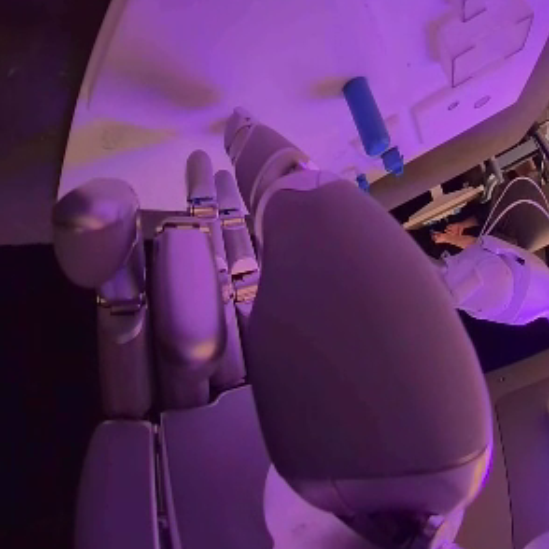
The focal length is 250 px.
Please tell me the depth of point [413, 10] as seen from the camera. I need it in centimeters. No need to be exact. About 9 cm
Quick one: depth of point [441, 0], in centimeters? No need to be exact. About 8 cm
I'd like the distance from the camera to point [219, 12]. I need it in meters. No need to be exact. About 0.08 m
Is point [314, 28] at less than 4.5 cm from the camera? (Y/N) N
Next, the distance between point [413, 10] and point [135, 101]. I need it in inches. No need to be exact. About 6 in
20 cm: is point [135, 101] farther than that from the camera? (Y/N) N
